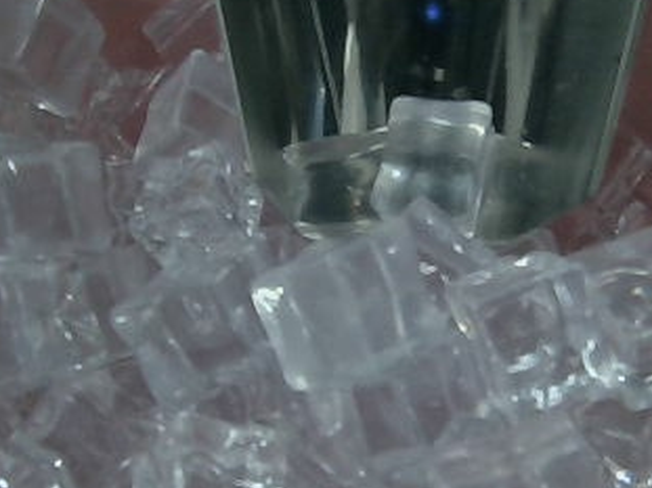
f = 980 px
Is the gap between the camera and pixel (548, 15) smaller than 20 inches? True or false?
True
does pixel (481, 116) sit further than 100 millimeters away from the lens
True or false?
True
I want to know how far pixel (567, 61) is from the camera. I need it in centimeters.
20.3 centimeters
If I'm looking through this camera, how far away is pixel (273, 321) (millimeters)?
173 millimeters
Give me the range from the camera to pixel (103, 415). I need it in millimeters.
165 millimeters
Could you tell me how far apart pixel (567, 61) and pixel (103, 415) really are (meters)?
0.117 meters
